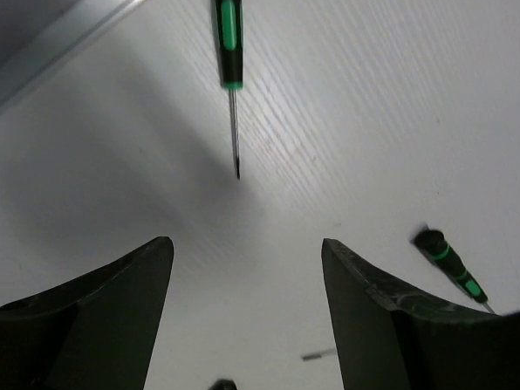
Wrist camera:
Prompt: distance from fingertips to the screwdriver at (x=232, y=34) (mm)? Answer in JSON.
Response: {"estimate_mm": 102}

